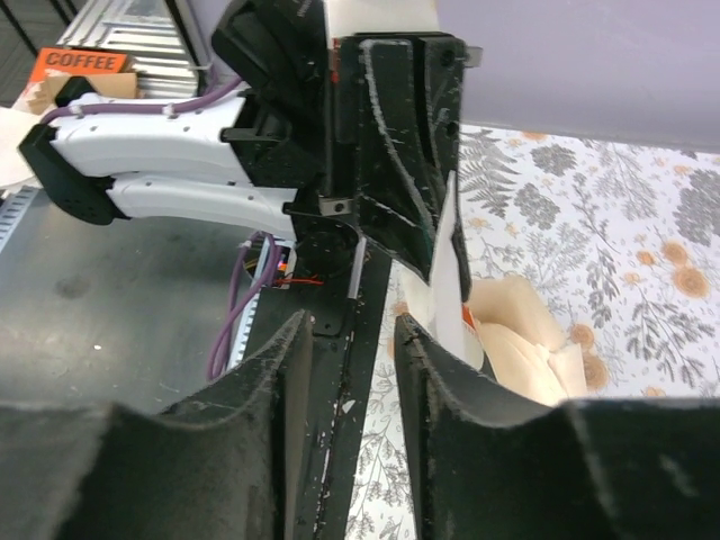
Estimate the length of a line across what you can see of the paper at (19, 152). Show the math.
Physical size ~ 10.3 cm
Opposite edges: (19, 111), (19, 185)
Size in pixels = 185 - 111 = 74 px
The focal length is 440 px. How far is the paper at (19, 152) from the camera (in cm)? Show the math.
Depth = focal length * physical size / size in pixels = 440 * 10.3 / 74 = 61.2 cm
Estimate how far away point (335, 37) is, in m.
0.208
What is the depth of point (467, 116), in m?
0.704
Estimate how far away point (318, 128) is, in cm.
32.0
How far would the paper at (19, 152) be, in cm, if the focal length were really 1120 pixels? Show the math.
Depth = focal length * physical size / size in pixels = 1120 * 10.3 / 74 = 155.9 cm
